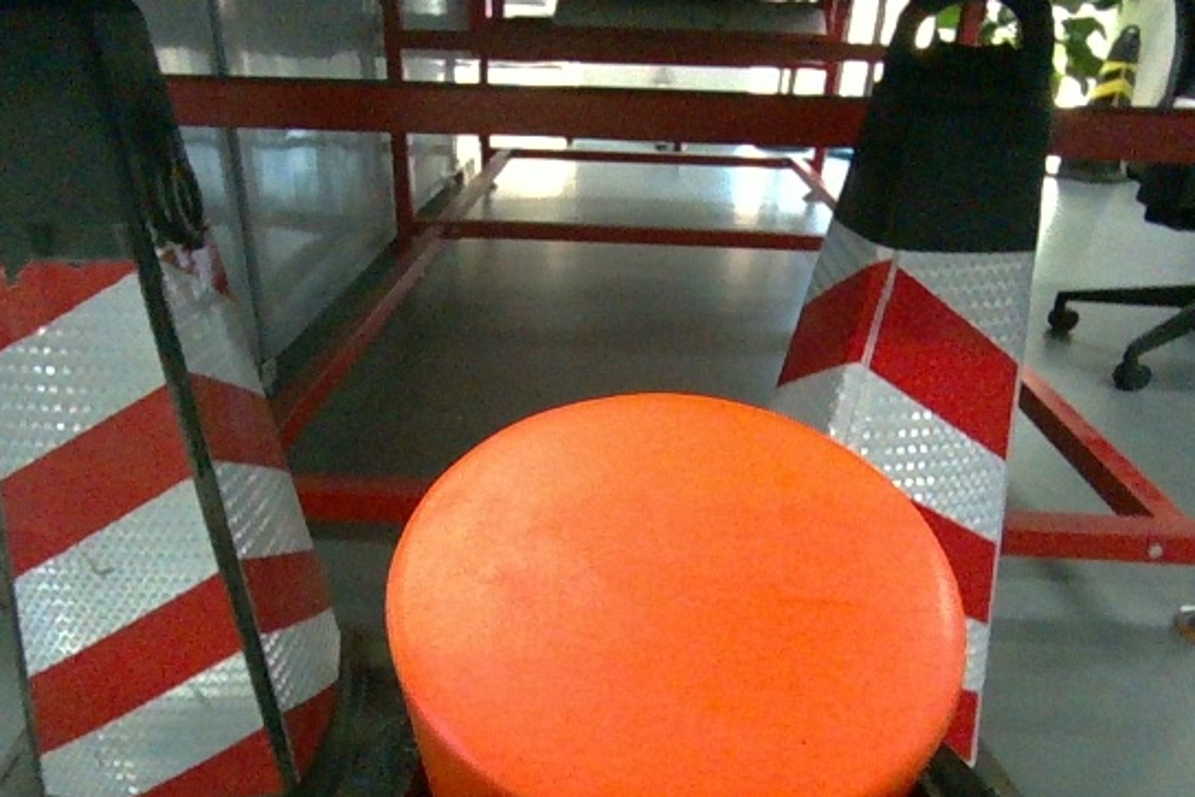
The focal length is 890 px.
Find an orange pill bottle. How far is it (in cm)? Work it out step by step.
Pixel: (675, 615)
Edges: (429, 779), (962, 636)
Size in pixels = √((962 − 429)² + (779 − 636)²) = 552 px
Physical size ≈ 4.1 cm
Depth = focal length × physical size ÷ size in pixels = 890 × 4.1 ÷ 552 = 6.6 cm
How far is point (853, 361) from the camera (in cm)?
58.0
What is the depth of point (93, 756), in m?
0.656
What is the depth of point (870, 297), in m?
0.565
